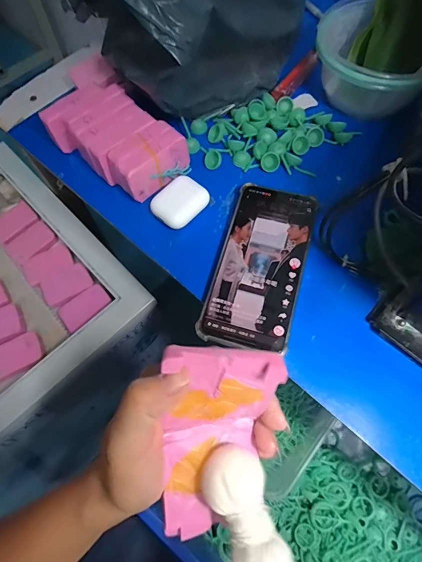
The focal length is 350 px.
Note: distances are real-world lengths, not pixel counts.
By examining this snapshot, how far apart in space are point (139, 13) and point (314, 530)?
482 mm

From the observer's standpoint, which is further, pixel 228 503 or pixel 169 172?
pixel 169 172

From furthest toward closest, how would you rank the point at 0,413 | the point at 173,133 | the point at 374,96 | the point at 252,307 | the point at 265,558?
the point at 0,413, the point at 374,96, the point at 173,133, the point at 252,307, the point at 265,558

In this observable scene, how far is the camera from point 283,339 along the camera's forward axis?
0.29 m

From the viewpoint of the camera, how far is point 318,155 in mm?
376

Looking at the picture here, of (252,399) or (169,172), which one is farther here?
(169,172)

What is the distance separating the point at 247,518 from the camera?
201mm

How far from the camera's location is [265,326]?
0.29m

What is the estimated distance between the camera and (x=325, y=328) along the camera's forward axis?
30.2 centimetres

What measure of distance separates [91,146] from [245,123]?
167 mm

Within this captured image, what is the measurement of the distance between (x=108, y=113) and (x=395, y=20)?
1.009ft

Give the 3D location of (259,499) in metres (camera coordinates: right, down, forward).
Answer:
(0.029, 0.132, 0.211)

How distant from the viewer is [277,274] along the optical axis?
310 millimetres

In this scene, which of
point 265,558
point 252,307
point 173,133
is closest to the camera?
point 265,558

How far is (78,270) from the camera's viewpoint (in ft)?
1.72

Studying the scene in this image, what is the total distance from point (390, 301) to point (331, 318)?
0.167 ft

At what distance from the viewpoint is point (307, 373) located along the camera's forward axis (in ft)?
0.95

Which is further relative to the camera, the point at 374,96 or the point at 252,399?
the point at 374,96

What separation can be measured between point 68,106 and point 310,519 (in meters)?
0.48

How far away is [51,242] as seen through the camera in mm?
553

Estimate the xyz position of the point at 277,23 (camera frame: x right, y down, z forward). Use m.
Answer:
(0.065, -0.253, 0.342)

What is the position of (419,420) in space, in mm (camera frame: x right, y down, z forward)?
(162, 108, 270)

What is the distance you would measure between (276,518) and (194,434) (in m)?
0.21
